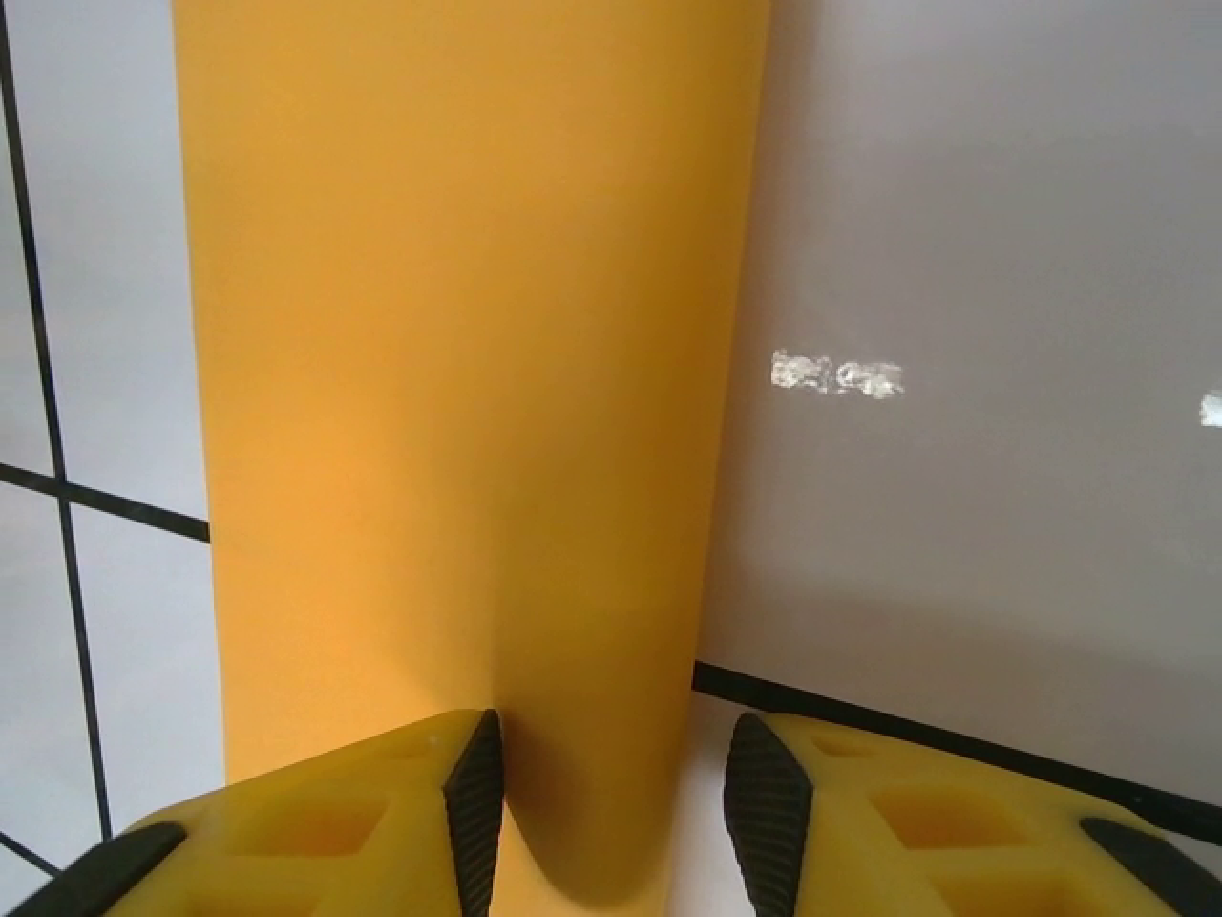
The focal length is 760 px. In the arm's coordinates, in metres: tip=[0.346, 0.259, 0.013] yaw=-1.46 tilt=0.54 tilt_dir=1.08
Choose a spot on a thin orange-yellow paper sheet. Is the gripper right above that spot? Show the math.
Thin orange-yellow paper sheet: pixel (468, 209)
Where the gripper would land: (627, 745)
Error right in the image ≈ -0.017 m
Error up in the image ≈ 0.064 m
Image right, in the arm's axes = (cos(yaw), sin(yaw)) = (cos(-1.46), sin(-1.46)) = (0.111, -0.994)
Image up, in the arm's axes = (-sin(yaw), cos(yaw)) = (0.994, 0.111)
Move = error right × image right + error up × image up = -0.017 × (0.111, -0.994) + 0.064 × (0.994, 0.111) = (0.062, 0.024) m
Target = tip + move = (0.346, 0.259) + (0.062, 0.024) = (0.408, 0.283) m
Distance to move = √(0.062² + 0.024²) = 0.066 m
Lined up (within 0.02 m)? 0.066 ≥ 0.02, so no
